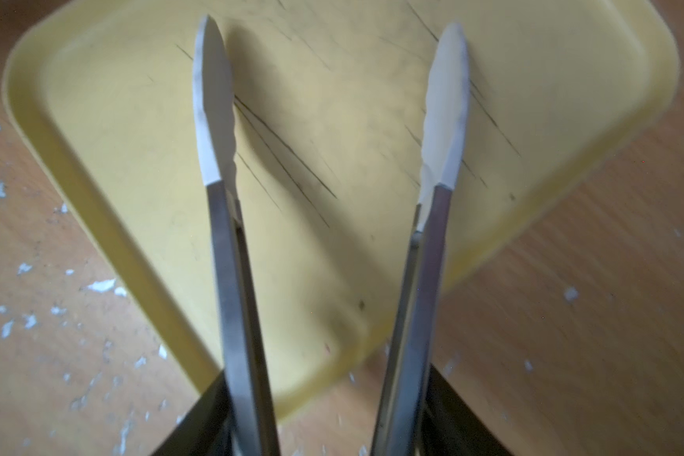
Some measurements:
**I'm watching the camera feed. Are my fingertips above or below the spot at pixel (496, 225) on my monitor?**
Below

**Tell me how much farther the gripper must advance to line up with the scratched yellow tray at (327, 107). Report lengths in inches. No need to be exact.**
4 inches

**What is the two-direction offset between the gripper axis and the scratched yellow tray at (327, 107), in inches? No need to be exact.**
Right: 0 inches / up: 3 inches

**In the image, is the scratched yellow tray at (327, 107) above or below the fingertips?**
Above

